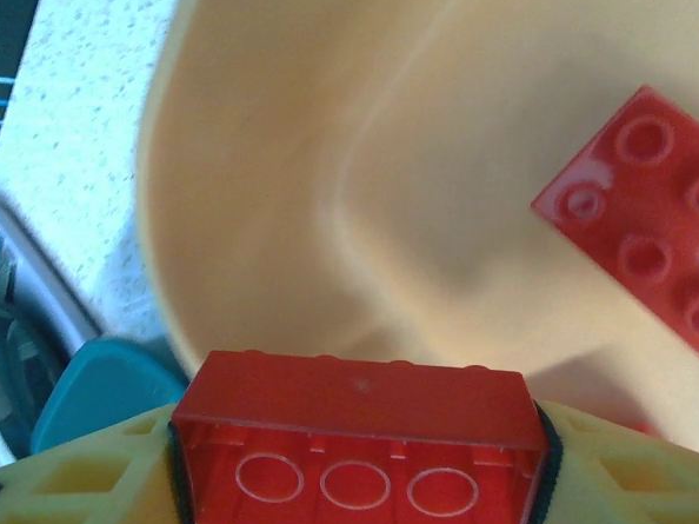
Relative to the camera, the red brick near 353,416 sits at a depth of 8 cm.
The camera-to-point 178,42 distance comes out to 9 cm.
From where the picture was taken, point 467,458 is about 7 cm away.
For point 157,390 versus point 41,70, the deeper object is point 41,70.
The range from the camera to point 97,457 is 7 cm.
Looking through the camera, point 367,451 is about 7 cm away.
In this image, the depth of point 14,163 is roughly 29 cm.
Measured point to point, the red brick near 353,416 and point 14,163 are 32 cm apart.
